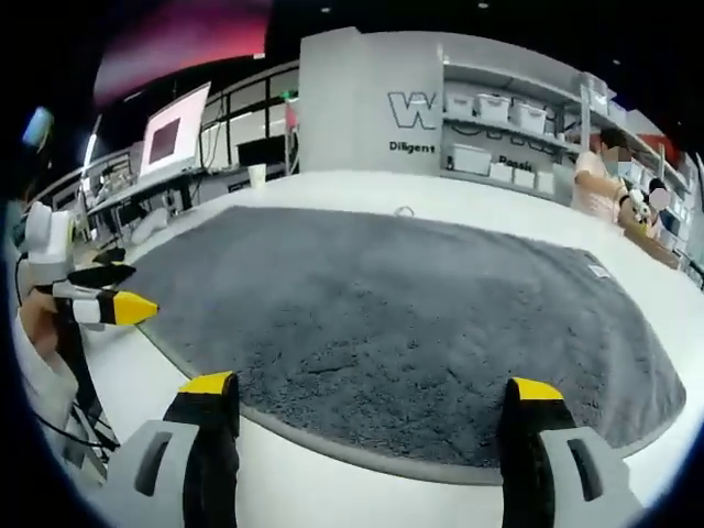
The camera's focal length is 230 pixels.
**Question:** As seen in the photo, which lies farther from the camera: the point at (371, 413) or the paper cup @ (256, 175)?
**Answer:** paper cup @ (256, 175)

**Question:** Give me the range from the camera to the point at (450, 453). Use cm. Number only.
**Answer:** 7.7

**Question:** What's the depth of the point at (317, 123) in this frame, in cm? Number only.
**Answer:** 239.6

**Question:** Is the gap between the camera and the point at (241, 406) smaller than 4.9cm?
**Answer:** No

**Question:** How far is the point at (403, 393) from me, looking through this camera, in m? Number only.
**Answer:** 0.110

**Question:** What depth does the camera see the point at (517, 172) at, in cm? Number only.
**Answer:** 182.0

